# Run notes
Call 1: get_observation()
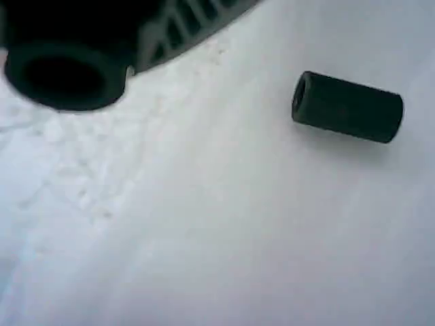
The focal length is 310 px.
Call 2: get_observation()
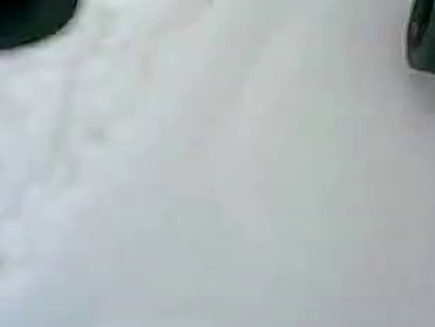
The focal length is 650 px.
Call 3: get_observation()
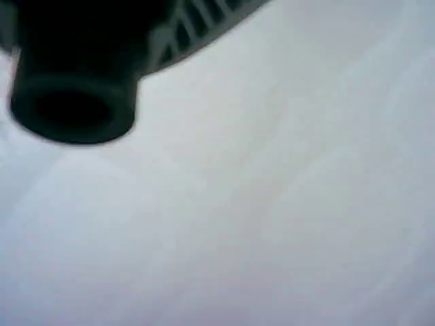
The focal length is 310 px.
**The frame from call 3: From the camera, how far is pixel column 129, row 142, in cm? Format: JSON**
{"answer_cm": 27.0}

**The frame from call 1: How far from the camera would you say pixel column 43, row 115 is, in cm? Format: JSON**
{"answer_cm": 22.7}

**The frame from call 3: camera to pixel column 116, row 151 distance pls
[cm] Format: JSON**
{"answer_cm": 27.0}

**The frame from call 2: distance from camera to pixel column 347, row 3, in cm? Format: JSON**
{"answer_cm": 21.8}

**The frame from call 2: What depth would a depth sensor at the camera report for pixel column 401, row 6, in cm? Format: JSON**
{"answer_cm": 21.7}

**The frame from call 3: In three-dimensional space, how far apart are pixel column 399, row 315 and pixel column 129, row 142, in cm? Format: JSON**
{"answer_cm": 28.7}

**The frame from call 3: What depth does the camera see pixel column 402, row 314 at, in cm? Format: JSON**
{"answer_cm": 27.7}

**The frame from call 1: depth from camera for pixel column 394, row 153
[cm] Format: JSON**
{"answer_cm": 23.2}

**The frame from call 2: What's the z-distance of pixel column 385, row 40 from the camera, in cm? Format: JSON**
{"answer_cm": 22.0}

